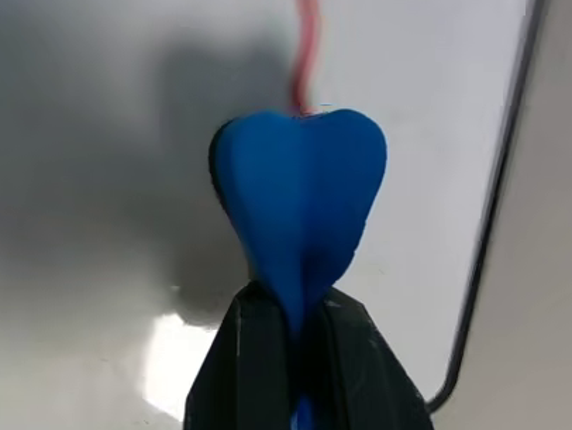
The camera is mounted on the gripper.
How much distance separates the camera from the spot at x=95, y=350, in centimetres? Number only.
13.7
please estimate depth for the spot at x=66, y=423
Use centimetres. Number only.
13.9
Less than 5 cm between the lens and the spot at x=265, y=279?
no
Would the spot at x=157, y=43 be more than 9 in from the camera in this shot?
no
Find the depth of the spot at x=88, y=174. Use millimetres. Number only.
128
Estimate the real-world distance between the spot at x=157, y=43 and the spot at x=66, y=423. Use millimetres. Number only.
99
